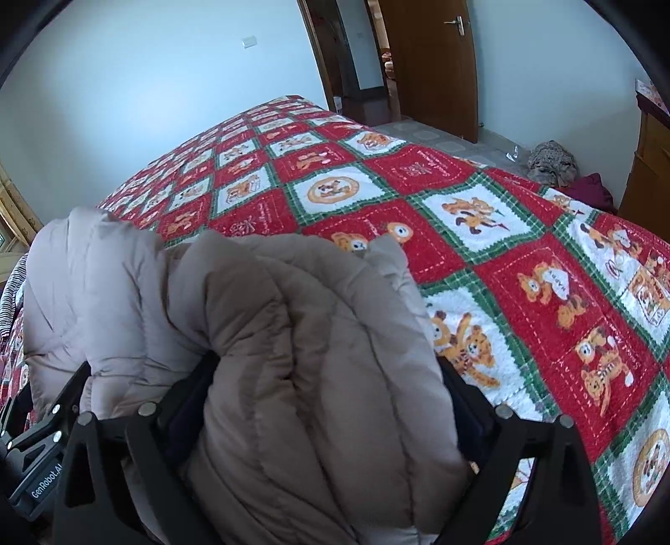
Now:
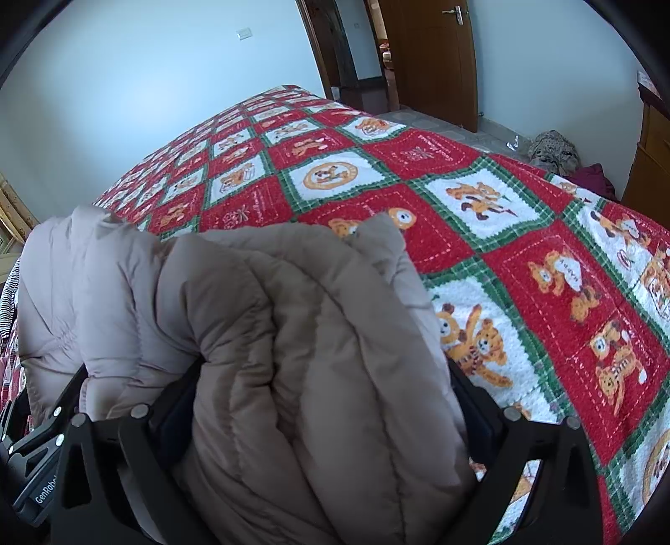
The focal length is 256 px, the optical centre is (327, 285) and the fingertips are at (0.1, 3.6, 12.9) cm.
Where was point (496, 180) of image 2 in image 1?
[490, 195]
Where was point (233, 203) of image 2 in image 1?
[239, 214]
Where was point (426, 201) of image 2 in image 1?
[423, 215]
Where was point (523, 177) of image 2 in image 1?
[516, 192]
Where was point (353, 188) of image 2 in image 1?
[354, 203]
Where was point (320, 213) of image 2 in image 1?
[324, 226]
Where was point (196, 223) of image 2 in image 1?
[204, 232]
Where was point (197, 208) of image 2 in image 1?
[204, 218]
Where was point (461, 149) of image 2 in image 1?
[458, 165]
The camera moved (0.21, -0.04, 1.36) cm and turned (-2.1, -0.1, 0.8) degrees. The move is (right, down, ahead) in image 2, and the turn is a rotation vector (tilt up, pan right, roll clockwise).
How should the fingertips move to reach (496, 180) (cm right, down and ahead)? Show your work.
Match in image 1: (490, 195)
Lens distortion: too large to triangulate
Estimated depth ≈ 18.1 cm
Right of the camera ≈ 15.3 cm
Down from the camera ≈ -9.6 cm
From the fingertips = (right, down, depth) - fingertips = (15.3, -9.6, 18.1) - (0.1, 3.6, 12.9) = (15.2, -13.2, 5.2) cm
Between the fingers? no
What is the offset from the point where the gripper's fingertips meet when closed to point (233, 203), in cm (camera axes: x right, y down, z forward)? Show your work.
Match in image 1: (239, 214)
Lens distortion: small
Without the rotation = (239, 214) rotated by (2.1, 0.1, -0.8) degrees = (237, 205)
Disparity in x = 237 - 233 = 4 px, too small to triangulate
Estimated depth ≈ 25.0 cm
Right of the camera ≈ -10.1 cm
Down from the camera ≈ -8.8 cm
From the fingertips = (right, down, depth) - fingertips = (-10.1, -8.8, 25.0) - (0.1, 3.6, 12.9) = (-10.2, -12.4, 12.1) cm
Between the fingers? no
